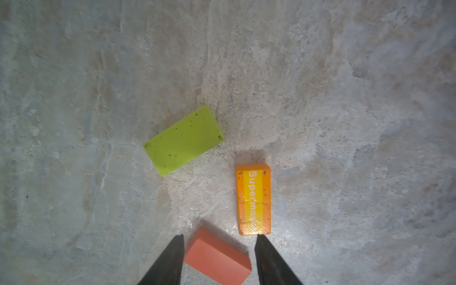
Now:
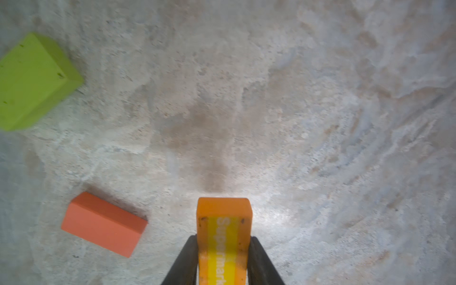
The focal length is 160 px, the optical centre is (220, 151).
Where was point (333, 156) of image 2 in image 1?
[429, 211]
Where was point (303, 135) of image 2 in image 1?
[403, 191]
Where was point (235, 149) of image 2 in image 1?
[340, 199]
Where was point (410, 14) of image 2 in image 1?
out of view
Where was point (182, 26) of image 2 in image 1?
[313, 99]
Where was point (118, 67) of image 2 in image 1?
[253, 128]
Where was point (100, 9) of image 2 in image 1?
[250, 85]
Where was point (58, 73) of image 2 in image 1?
[219, 135]
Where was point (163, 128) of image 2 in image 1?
[280, 177]
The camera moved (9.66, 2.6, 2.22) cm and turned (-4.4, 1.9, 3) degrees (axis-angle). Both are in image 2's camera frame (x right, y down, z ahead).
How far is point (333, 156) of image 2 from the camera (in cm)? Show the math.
In image 1: (429, 211)
Lens distortion: small, but non-square pixels can throw off triangulation
Estimated depth ≈ 13.8 cm
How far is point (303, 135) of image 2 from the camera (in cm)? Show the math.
In image 1: (403, 191)
Lens distortion: small
Corrected for the turn = (403, 191) rotated by (4.4, -1.9, -3) degrees = (390, 168)
Disparity in x = 390 - 303 = 87 px
Pixels from centre = 390 - 220 = 170 px
Depth = (focal length · move right - pixels from centre · move ahead) / disparity = (160 · 9.66 - 170 · 2.22) / 87 = (1545.6 - 377.4) / 87 = 1168.2 / 87 = 13.4 cm
